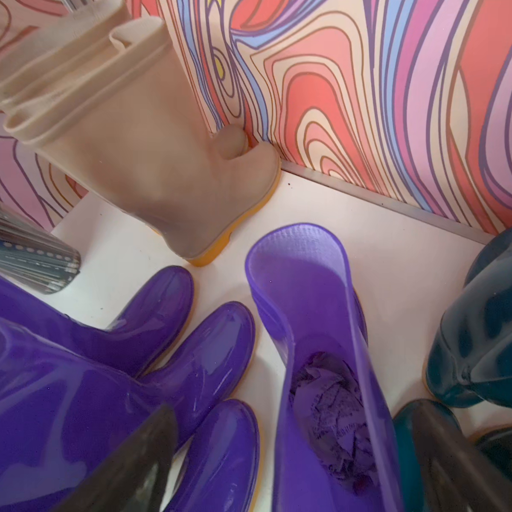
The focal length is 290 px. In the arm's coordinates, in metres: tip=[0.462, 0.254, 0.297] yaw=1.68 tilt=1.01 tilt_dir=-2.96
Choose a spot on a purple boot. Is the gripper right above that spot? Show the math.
Purple boot: pixel (16, 414)
Spot straight below the gripper: (320, 432)
Offset right in the image ≈ -0.168 m
Offset up in the image ≈ 0.004 m
Image right, in the arm's axes = (cos(yaw), sin(yaw)) = (cos(1.68), sin(1.68)) = (-0.109, 0.994)
Image up, in the arm's axes = (-sin(yaw), cos(yaw)) = (-0.994, -0.109)
Move = offset right * image right + offset up * image up = -0.168 * (-0.109, 0.994) + 0.004 * (-0.994, -0.109) = (0.014, -0.167) m
Target = tip + move = (0.462, 0.254) + (0.014, -0.167) = (0.476, 0.087) m
Distance to move = sqrt(0.014^2 + (-0.167)^2) = 0.168 m
Lined up (within 0.02 m)? 0.168 >= 0.02, so no
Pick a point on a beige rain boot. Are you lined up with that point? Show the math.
Beige rain boot: pixel (121, 130)
Spot straight below the gripper: (320, 432)
Offset right in the image ≈ -0.177 m
Offset up in the image ≈ 0.230 m
Image right, in the arm's axes = (cos(yaw), sin(yaw)) = (cos(1.68), sin(1.68)) = (-0.109, 0.994)
Image up, in the arm's axes = (-sin(yaw), cos(yaw)) = (-0.994, -0.109)
Move = offset right * image right + offset up * image up = -0.177 * (-0.109, 0.994) + 0.230 * (-0.994, -0.109) = (-0.209, -0.201) m
Target = tip + move = (0.462, 0.254) + (-0.209, -0.201) = (0.253, 0.053) m
Distance to move = sqrt((-0.209)^2 + (-0.201)^2) = 0.290 m
Lined up (within 0.02 m)? 0.290 >= 0.02, so no
